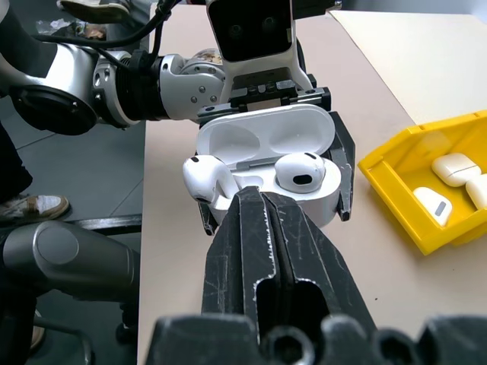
Prompt: I'm curious how wide the earbud near [300, 171] is.
(A) 1.9 cm
(B) 3.6 cm
Response: (A)

